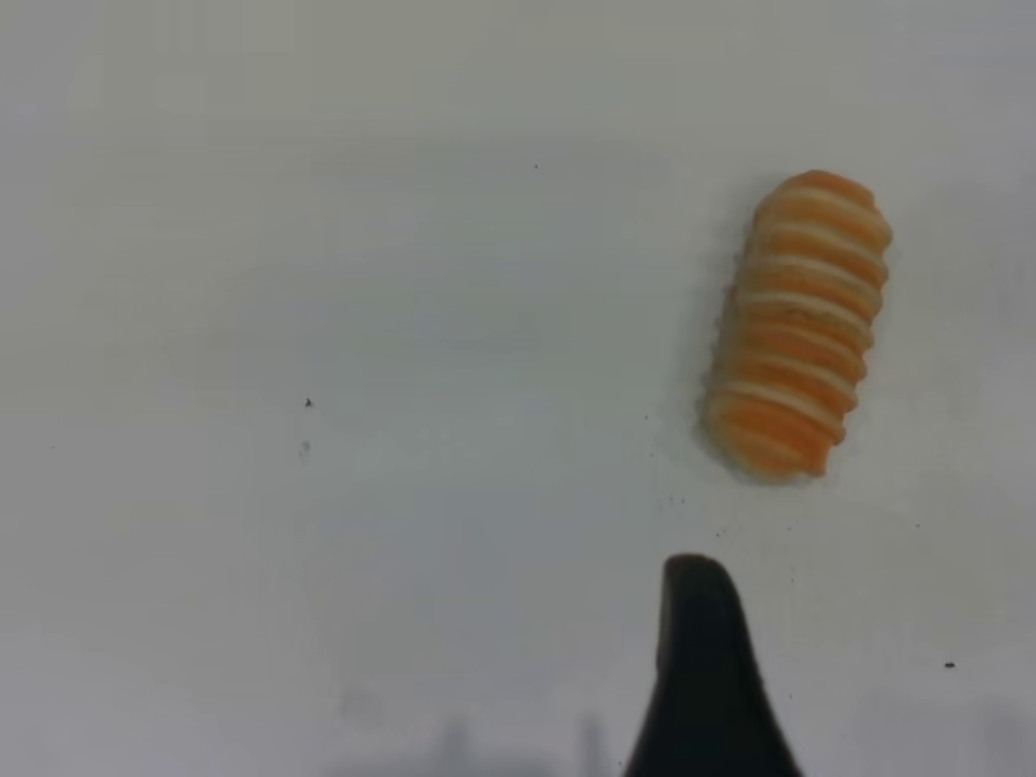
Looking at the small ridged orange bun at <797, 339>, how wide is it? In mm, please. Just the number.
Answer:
63
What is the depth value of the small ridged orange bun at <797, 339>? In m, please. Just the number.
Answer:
0.418
